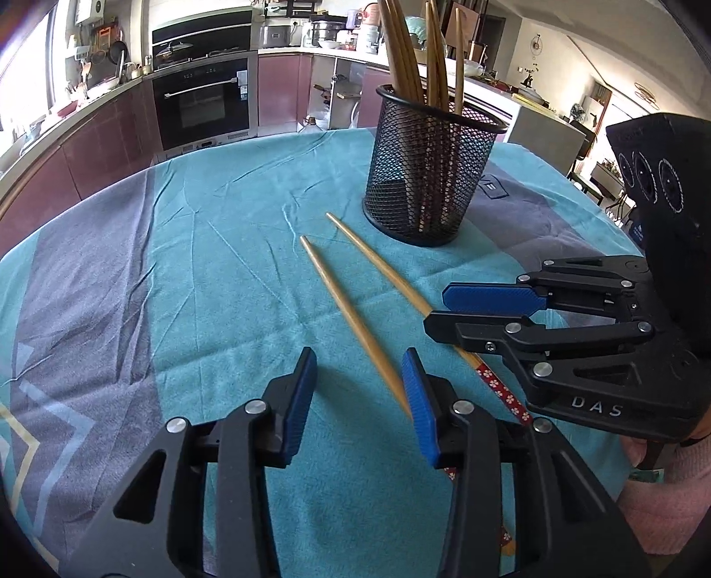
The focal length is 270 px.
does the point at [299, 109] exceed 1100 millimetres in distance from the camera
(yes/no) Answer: yes
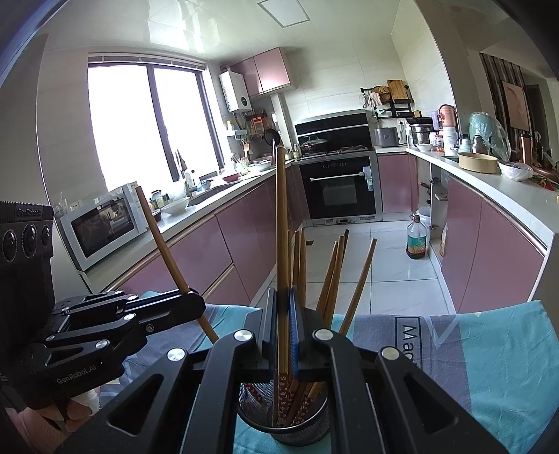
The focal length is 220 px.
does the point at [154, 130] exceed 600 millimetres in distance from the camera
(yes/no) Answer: yes
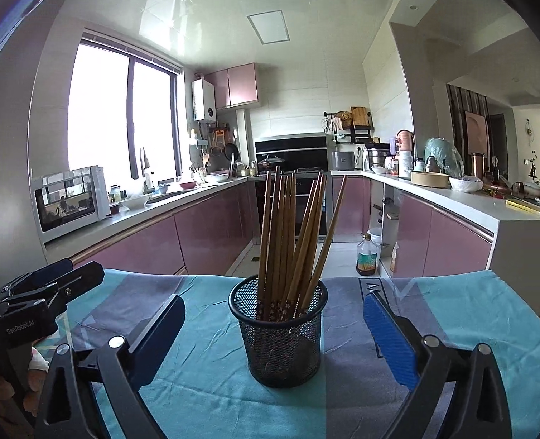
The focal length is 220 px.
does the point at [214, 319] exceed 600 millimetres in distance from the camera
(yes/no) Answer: no
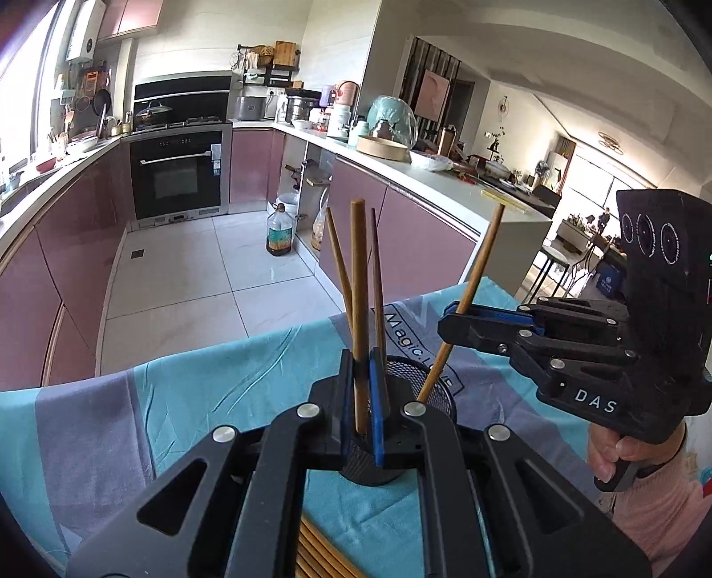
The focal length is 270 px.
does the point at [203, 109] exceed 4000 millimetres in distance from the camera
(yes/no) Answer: no
